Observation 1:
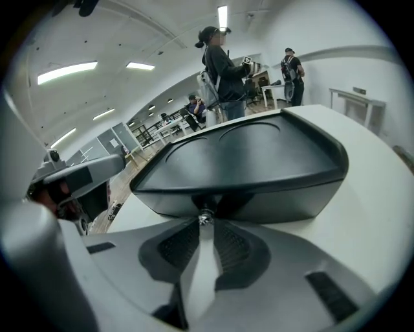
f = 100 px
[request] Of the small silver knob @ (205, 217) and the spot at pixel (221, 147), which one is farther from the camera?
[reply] I think the spot at pixel (221, 147).
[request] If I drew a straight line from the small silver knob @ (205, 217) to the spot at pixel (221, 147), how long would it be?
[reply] Straight line: 8.8 centimetres.
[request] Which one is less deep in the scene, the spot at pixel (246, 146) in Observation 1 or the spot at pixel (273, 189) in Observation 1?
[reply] The spot at pixel (273, 189) in Observation 1 is the nearer one.
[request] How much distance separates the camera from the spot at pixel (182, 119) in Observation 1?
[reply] Looks like 209.2 centimetres.
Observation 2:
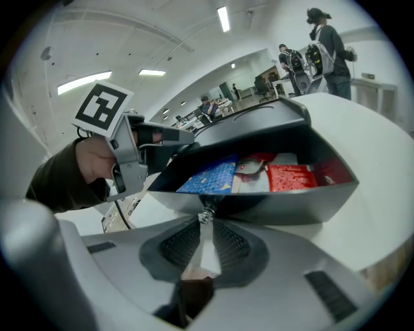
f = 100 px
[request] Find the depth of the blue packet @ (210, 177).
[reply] Estimated at 14.6 centimetres.
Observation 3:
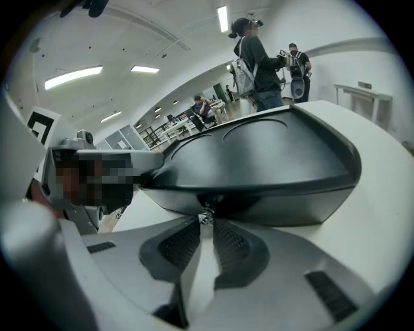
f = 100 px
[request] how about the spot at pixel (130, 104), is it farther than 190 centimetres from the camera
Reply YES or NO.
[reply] YES
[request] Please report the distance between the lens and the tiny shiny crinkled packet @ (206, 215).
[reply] 10.2 centimetres or so.
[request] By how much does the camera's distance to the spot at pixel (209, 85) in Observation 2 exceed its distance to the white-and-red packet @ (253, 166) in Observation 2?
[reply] The spot at pixel (209, 85) in Observation 2 sits 359.9 centimetres further back.
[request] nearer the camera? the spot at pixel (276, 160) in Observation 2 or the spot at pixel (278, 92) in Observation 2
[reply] I'd say the spot at pixel (276, 160) in Observation 2.
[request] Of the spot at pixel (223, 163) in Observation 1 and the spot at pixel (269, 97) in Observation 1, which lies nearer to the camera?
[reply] The spot at pixel (223, 163) in Observation 1 is in front.
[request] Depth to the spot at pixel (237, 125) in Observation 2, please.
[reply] I'd say 15.6 centimetres.
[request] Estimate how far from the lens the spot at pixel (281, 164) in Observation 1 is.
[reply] Roughly 6.8 centimetres.
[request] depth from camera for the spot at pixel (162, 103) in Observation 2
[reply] It's about 400.5 centimetres away.
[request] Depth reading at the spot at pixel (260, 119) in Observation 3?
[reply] It's about 13.9 centimetres away.
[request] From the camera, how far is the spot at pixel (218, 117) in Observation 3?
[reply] Approximately 256.7 centimetres.
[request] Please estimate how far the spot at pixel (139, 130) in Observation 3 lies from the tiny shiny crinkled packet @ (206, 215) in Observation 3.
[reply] 638.9 centimetres
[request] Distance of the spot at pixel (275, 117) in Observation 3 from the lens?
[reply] It's 12.4 centimetres away.
